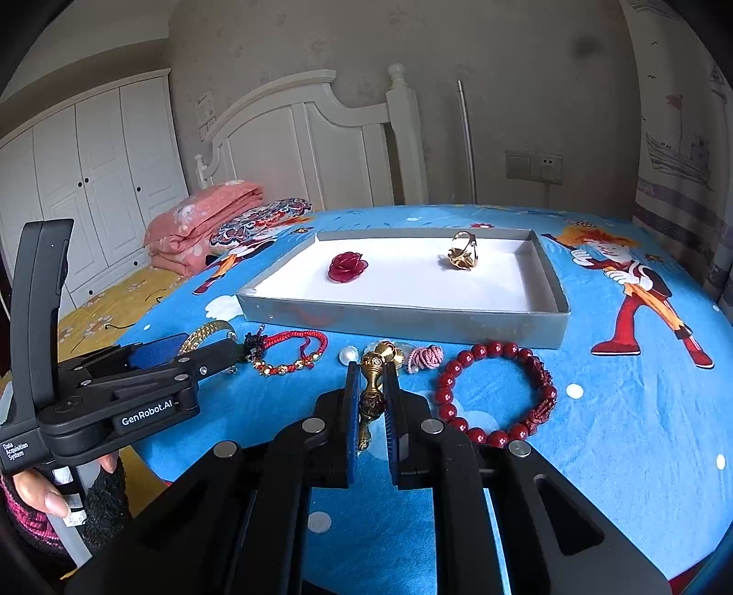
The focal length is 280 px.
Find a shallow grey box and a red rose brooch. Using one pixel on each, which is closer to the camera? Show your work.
Shallow grey box: pixel (530, 329), depth ≈ 17.0 cm
Red rose brooch: pixel (347, 265), depth ≈ 30.6 cm
Depths: 17.0 < 30.6
Answer: shallow grey box
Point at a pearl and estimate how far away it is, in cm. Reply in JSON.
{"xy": [349, 352], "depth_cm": 20.0}
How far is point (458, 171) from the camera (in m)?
0.792
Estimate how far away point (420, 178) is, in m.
0.821
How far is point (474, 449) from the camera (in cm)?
6.2
